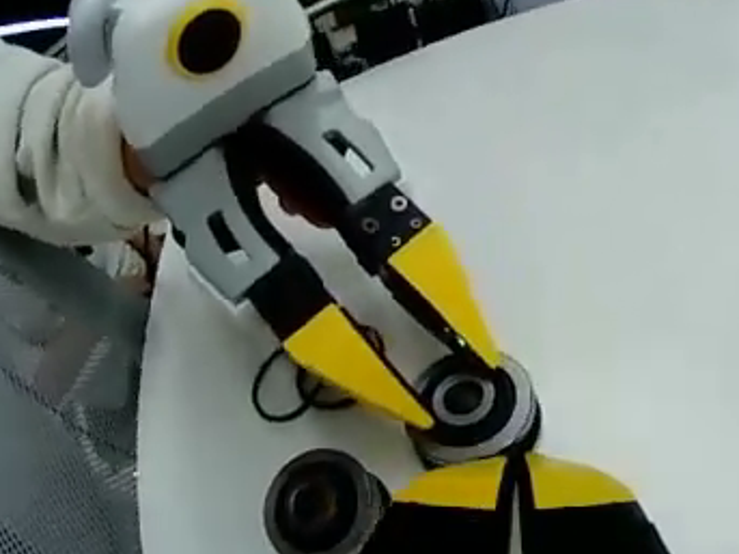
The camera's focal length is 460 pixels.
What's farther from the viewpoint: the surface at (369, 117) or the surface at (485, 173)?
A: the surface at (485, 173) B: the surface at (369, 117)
B
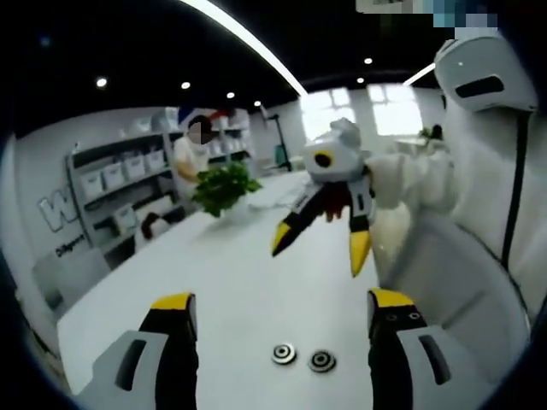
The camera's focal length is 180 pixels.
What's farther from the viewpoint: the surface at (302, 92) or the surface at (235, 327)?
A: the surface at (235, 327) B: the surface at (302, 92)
B
